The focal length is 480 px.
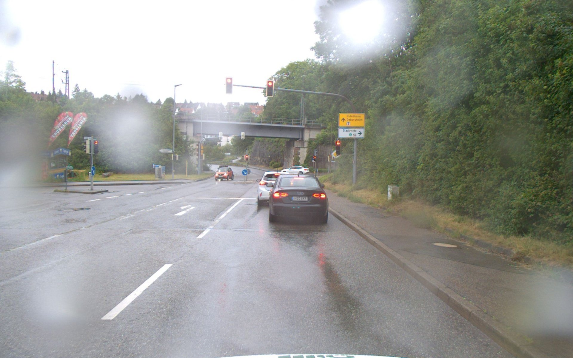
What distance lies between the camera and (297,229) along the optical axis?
13.6 m

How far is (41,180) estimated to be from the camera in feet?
135

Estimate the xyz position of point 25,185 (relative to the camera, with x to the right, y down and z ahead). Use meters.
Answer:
(-20.92, 0.71, 37.93)

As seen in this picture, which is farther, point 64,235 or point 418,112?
point 418,112

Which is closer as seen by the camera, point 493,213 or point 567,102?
point 567,102

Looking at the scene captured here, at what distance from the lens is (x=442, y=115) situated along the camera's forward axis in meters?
14.5

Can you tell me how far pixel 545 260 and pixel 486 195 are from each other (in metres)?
4.87

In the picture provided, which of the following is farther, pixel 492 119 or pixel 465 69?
pixel 465 69

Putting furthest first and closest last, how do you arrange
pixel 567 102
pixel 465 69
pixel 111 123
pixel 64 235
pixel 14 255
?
1. pixel 111 123
2. pixel 465 69
3. pixel 64 235
4. pixel 567 102
5. pixel 14 255

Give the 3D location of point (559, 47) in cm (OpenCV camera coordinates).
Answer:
(498, -228, 896)

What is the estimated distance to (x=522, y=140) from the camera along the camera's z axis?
10682 mm

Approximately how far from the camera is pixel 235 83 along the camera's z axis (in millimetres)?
29008

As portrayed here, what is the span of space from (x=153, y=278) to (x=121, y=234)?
4.51 meters

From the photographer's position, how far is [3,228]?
11.6m

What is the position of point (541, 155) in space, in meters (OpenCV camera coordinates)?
(5.16, -0.40, 9.95)

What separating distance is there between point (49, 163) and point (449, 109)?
3718 centimetres

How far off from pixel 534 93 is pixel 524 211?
233 cm

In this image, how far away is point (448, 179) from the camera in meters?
14.5

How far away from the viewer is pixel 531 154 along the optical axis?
1030 cm

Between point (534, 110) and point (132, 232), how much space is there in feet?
29.6

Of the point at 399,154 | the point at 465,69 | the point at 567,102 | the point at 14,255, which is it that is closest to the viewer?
the point at 14,255

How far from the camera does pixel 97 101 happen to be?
73553 mm

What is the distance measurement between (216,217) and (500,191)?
7.98m
